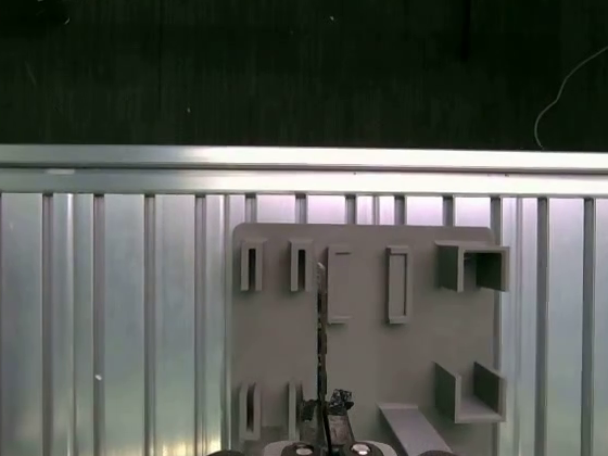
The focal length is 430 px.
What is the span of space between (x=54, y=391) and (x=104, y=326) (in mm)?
65

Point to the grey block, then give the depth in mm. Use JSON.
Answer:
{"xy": [384, 352], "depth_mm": 337}

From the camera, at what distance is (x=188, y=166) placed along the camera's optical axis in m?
0.335

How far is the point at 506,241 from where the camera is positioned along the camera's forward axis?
351 mm

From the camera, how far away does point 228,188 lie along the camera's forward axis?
33.7 centimetres

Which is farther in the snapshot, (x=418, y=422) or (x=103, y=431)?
(x=103, y=431)

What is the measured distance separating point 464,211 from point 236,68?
929 millimetres

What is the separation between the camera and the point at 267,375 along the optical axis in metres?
0.331

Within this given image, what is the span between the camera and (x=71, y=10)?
3.614ft

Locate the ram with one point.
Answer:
[321, 331]

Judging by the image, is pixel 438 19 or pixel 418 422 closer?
pixel 418 422

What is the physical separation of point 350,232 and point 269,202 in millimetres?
67

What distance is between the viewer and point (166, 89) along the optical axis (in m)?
1.117

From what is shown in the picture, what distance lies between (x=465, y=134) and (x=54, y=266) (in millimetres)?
1105

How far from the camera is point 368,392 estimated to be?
336 mm

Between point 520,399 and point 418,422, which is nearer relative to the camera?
point 418,422

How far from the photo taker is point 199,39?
112.1 cm

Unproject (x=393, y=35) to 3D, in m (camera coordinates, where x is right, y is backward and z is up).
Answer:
(0.240, -1.168, 0.518)

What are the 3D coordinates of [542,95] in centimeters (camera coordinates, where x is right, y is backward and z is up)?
(66.2, -120.8, 37.0)
